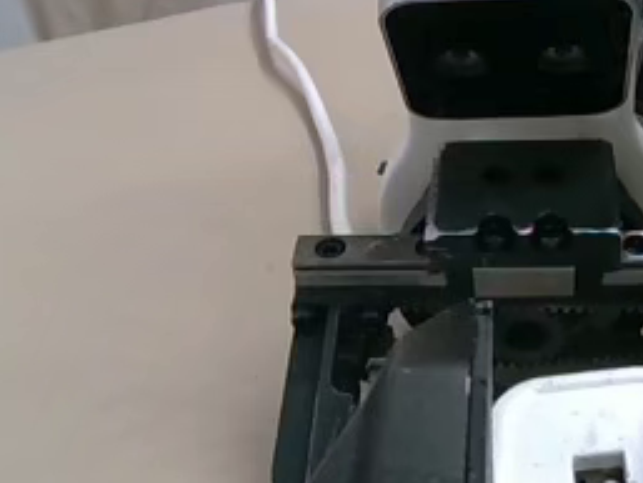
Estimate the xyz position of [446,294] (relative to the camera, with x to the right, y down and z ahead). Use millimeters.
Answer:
(23, 10, 181)

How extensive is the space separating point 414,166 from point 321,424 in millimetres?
60

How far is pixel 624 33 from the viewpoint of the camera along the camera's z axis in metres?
0.155

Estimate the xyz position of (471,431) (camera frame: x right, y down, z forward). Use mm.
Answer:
(12, 15, 75)

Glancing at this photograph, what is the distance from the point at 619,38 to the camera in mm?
155

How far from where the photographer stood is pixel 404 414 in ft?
0.255

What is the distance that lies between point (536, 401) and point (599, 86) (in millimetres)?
91

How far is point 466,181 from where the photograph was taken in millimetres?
186

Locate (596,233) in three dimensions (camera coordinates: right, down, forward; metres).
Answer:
(0.049, -0.001, 0.172)

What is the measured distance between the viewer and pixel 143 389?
0.951 ft

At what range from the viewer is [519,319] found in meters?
0.183

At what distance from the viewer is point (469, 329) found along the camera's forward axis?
91 mm

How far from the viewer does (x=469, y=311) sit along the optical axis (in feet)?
0.311

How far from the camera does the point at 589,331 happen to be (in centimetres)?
18.2
